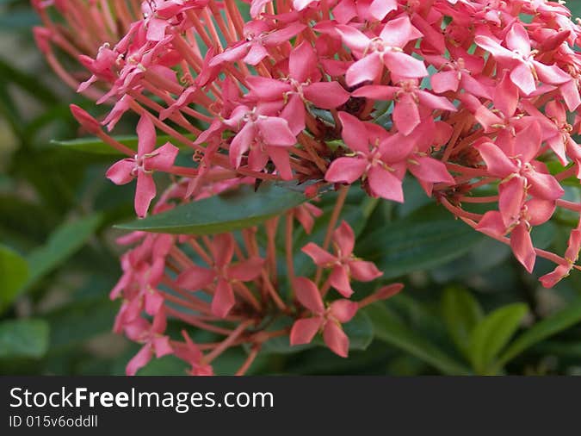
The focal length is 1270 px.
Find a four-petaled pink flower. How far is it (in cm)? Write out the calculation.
Location: (144, 165)
Endpoints: (134, 209), (154, 126)
Span in the image = √((154 - 134)² + (209 - 126)²) = 85 px
Actual span ≈ 1.8 cm
Depth = focal length · actual span / span in the image = 1270 · 1.8 / 85 = 26.9 cm
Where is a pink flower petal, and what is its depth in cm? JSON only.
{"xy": [522, 246], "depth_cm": 25.9}
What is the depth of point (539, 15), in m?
0.27
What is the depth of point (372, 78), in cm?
24.7
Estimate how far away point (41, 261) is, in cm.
40.7
